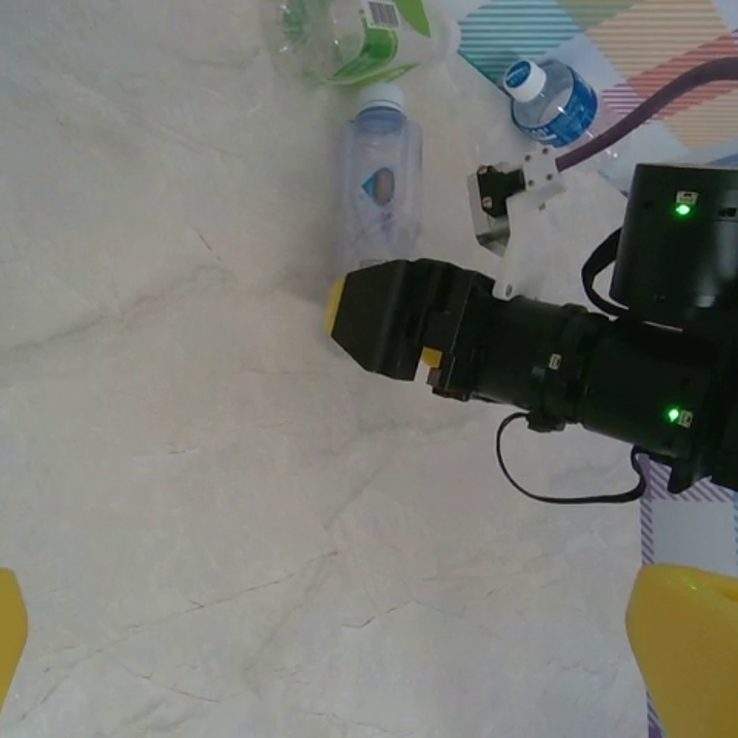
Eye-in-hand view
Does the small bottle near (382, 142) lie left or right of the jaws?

right

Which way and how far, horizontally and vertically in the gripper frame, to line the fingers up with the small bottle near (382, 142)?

right by 4.1cm / up by 3.4cm

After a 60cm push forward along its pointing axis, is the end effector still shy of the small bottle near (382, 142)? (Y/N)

N

